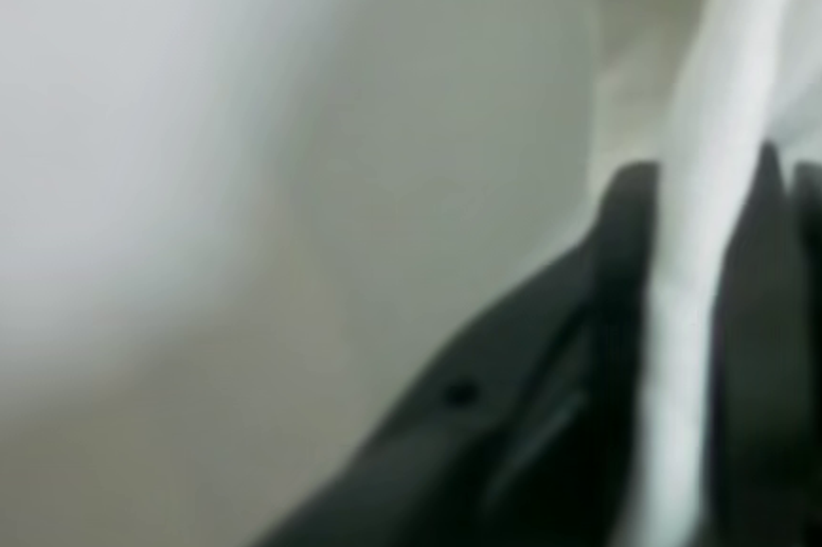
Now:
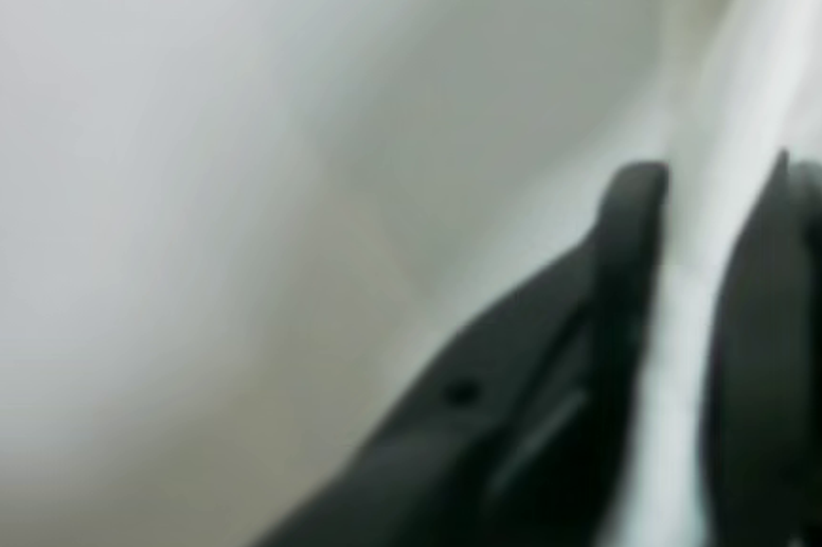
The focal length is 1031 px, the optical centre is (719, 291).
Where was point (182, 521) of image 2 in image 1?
out of view
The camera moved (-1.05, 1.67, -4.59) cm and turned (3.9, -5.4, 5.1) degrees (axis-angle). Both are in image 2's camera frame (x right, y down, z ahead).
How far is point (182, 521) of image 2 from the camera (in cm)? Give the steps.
Match in image 1: out of view, so can't triangulate
Depth by eye ≈ 19.9 cm
